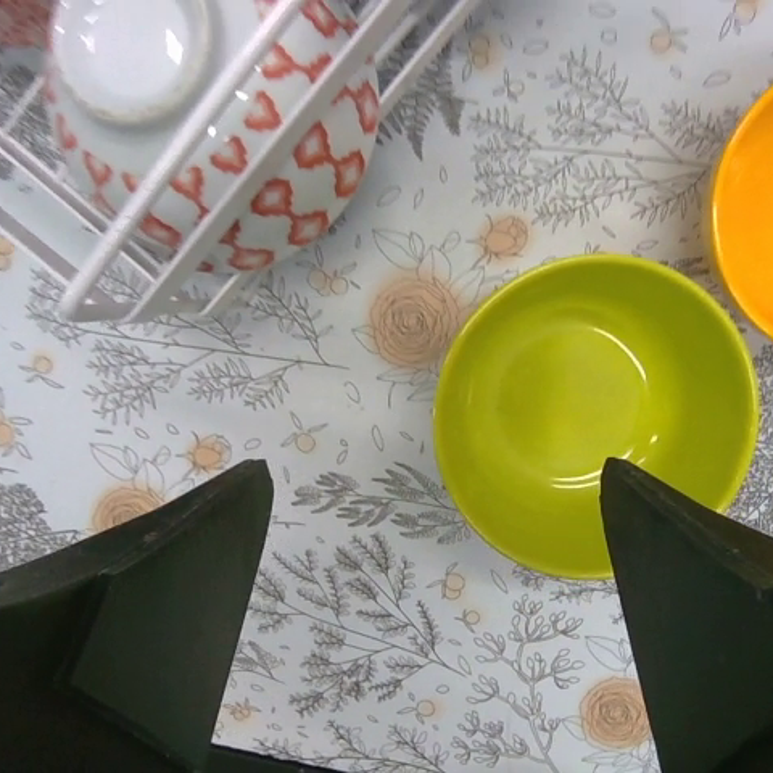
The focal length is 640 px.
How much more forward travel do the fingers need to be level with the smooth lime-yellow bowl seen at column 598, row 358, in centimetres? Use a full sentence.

Depth-wise, along the approach, the smooth lime-yellow bowl seen at column 598, row 358 lies in front of the fingers by 9.5 centimetres.

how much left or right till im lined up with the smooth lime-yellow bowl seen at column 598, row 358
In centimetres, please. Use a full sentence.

To be in line with the smooth lime-yellow bowl seen at column 598, row 358, the fingertips should slide 6.5 centimetres to the right.

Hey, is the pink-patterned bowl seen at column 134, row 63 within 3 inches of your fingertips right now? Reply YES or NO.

NO

